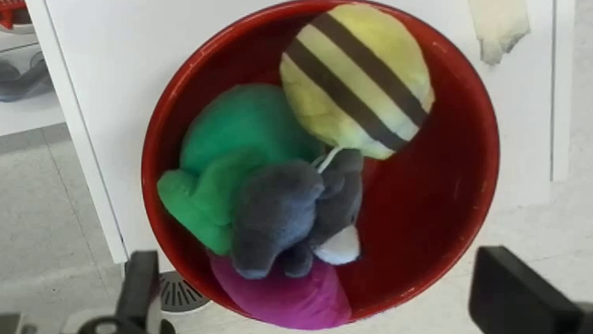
Camera distance of the green toy at pixel (247, 126), in millimeters?

Depth: 248 mm.

The spot at pixel (280, 211) from the green toy at pixel (247, 126), distance, in millimeters?

~48 mm

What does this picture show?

It shows a top-down view of colorful soft toys in a round red container.

Quick one: the yellow-and-dark striped toy at pixel (356, 80) or the bowl at pixel (439, 186), which is farther out from the camera?

The bowl, I'd say.

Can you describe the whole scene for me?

A round red container holds several soft toys, including a yellow one with dark stripes, a green one, a gray one and a magenta one. It sits on a white surface, with a light tiled floor visible around it. Dark, blurry gripper parts show at the lower left and right edges.

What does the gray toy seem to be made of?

It seems to be made of soft, plush fabric.

